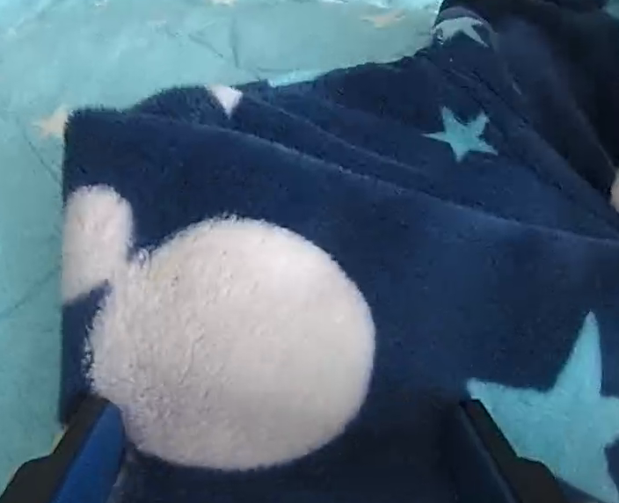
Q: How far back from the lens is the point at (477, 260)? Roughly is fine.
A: 13 centimetres
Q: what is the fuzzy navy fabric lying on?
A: a light teal sheet
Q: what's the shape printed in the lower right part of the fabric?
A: a light teal star
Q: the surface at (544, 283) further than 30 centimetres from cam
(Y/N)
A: N
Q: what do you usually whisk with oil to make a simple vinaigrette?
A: vinegar
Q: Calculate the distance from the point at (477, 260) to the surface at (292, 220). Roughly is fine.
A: 5 centimetres
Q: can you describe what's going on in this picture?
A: a piece of fuzzy navy fabric with pale rounded shapes and teal stars lies folded on a light teal sheet that has stars on it too. the dark tips of a gripper poke in at the bottom left and bottom right.
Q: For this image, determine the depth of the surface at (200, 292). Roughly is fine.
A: 11 centimetres
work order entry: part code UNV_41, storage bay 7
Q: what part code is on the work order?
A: the part code is UNV_41.
